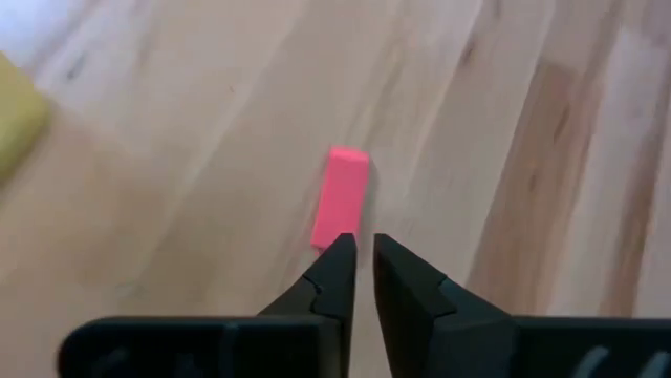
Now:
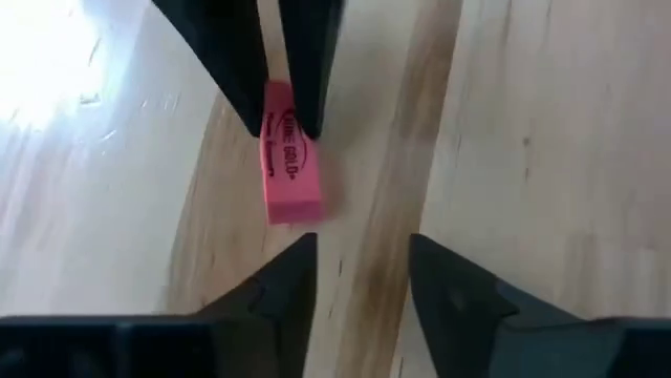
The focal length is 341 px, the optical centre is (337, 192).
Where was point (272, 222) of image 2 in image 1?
moved
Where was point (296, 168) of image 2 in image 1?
moved
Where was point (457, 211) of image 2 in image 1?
[644, 304]
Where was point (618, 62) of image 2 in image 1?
out of view
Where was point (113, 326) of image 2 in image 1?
on the gripper
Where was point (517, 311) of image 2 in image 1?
on the gripper
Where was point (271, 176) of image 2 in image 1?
moved
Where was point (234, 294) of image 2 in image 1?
on the gripper
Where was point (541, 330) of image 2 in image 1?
on the gripper
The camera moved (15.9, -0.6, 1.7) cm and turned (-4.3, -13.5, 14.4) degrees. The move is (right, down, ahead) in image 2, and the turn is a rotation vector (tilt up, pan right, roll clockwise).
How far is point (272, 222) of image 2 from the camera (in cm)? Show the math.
In image 1: it moved, so can't triangulate
Estimated depth: about 11.2 cm
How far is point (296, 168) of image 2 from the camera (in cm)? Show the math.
In image 1: it moved, so can't triangulate
Estimated depth: about 11.0 cm
